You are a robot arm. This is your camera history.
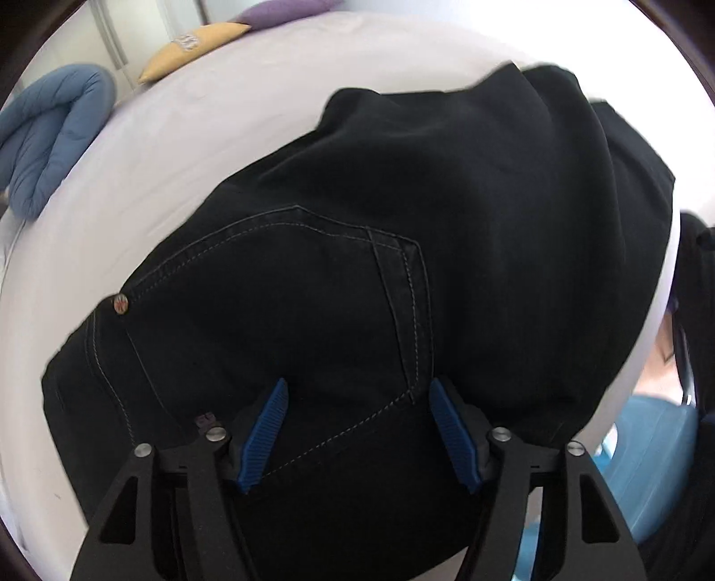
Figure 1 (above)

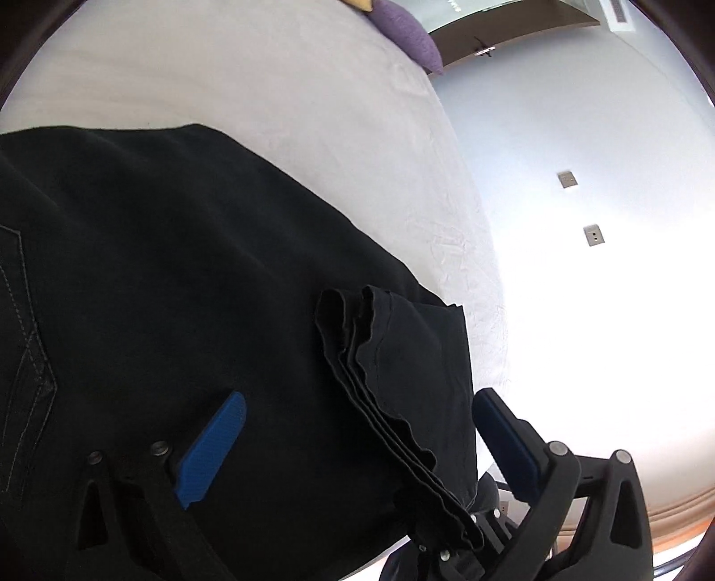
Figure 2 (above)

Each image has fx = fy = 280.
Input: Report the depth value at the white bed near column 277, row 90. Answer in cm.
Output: 18.4 cm
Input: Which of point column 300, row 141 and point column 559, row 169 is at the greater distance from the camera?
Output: point column 559, row 169
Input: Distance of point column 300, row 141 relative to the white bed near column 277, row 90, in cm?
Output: 6.6 cm
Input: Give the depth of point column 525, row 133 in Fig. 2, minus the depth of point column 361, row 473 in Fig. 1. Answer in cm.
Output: 92.3 cm
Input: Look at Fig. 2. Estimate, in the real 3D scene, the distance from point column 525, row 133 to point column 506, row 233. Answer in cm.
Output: 59.3 cm
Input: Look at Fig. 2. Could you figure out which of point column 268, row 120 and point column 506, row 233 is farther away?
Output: point column 506, row 233
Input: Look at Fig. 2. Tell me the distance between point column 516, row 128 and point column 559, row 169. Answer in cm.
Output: 32.5 cm
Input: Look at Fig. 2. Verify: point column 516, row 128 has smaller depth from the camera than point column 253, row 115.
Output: no
